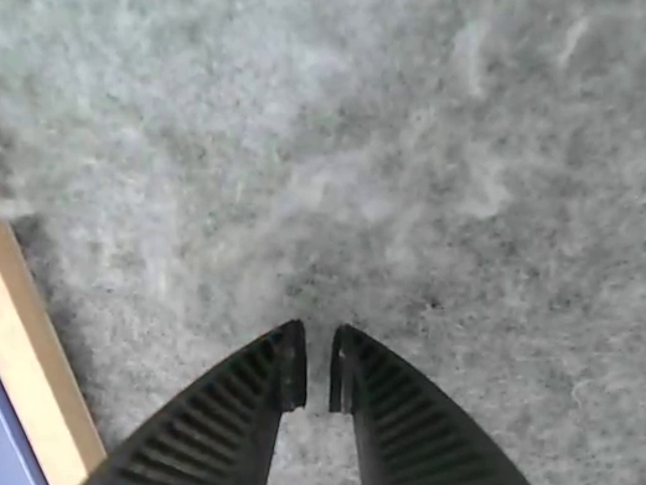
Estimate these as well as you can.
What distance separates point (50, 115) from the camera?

11.9 centimeters

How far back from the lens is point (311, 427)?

13.4 centimeters

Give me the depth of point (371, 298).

12.5 centimeters

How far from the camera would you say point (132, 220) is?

12.4 centimeters

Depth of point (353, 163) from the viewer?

11.8 centimeters

